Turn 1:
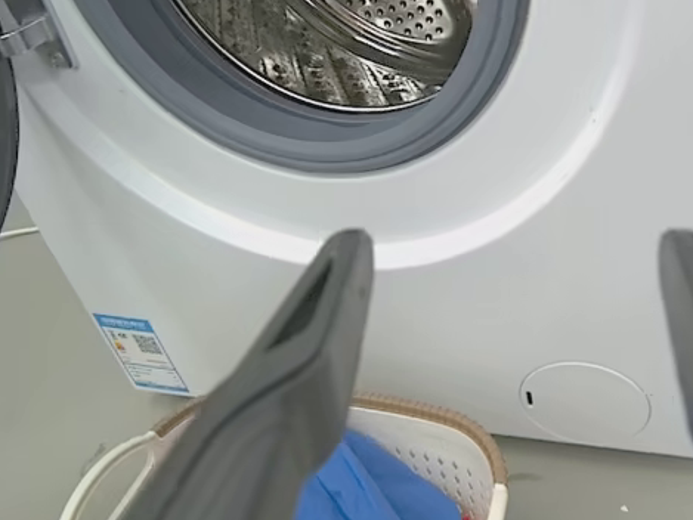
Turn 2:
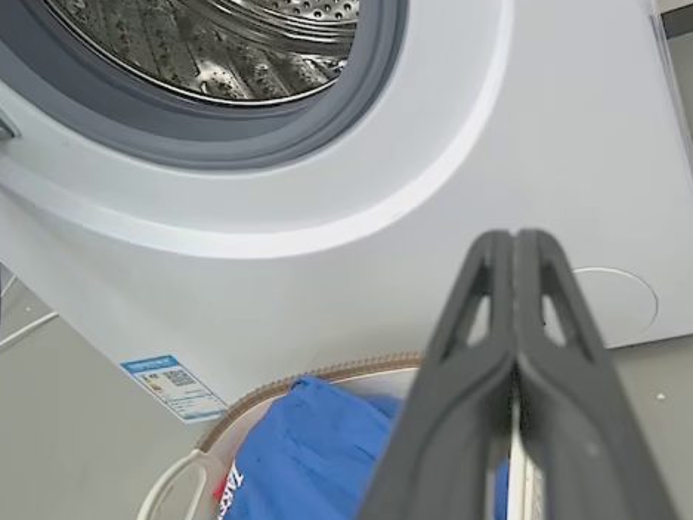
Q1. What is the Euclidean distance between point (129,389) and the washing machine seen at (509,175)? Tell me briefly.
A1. 28.1 in or so.

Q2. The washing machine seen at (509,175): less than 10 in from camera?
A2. No.

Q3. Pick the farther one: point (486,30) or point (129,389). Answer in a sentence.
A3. That would be point (129,389).

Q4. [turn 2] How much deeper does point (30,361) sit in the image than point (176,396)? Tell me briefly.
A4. 16.1 in, approximately.

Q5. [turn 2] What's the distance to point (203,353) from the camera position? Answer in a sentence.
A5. It's about 31.2 in away.

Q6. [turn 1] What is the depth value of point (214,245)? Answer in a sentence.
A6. Its depth is about 26.1 in.

